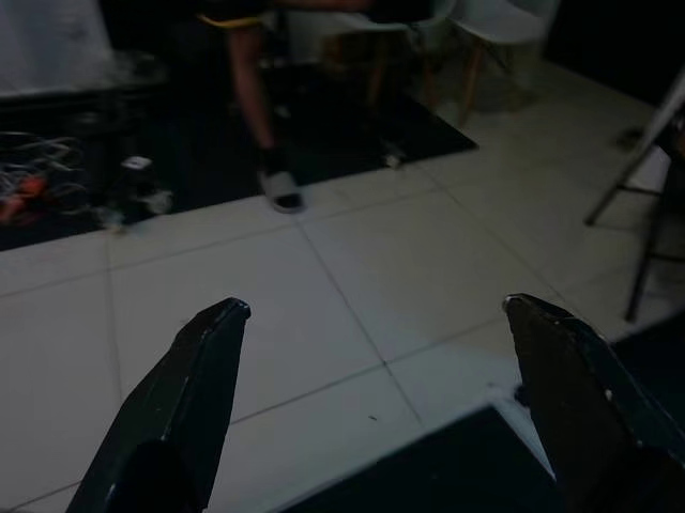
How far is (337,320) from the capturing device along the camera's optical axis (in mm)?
1125

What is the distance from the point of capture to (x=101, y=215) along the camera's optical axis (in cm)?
128.0

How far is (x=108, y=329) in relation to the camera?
1.070 metres

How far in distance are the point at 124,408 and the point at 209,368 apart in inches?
0.61

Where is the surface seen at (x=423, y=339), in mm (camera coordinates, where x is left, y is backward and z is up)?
(-193, -1096, -207)

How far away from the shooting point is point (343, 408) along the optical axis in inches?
37.34

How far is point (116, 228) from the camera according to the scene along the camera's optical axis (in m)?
1.302

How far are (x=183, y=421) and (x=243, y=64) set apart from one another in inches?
55.53

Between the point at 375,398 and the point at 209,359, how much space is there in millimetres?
939

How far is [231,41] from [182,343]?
1383mm

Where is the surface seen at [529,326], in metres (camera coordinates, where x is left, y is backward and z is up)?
(-0.042, -0.101, -0.016)

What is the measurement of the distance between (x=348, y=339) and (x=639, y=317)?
782 millimetres

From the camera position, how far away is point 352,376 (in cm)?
100.5

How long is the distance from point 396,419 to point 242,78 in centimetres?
106.5

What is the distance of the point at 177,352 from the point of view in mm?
86

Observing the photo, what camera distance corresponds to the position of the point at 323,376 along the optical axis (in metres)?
1.002

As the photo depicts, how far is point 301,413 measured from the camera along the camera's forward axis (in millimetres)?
943

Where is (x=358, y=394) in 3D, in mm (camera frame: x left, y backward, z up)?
(-27, -974, -307)
